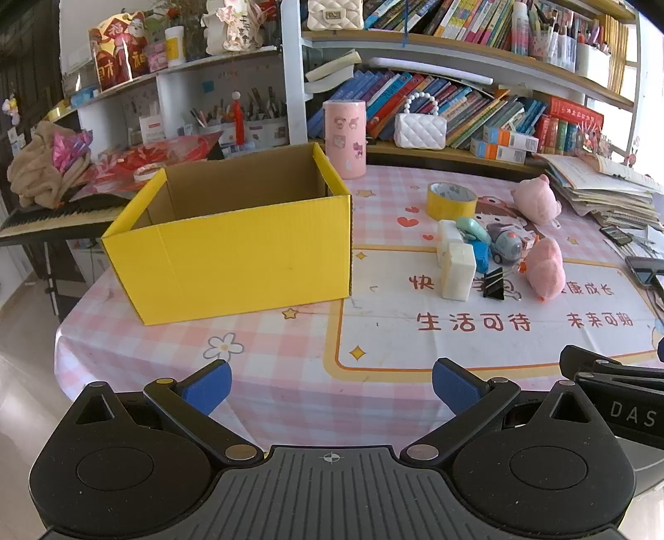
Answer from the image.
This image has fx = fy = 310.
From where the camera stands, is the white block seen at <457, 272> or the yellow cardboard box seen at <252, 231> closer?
yellow cardboard box

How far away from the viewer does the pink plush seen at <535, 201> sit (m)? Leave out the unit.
0.443

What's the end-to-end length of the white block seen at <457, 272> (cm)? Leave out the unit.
6.2

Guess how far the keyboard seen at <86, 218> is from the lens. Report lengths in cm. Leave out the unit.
54.2

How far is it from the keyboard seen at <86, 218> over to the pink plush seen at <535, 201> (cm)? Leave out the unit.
93.9

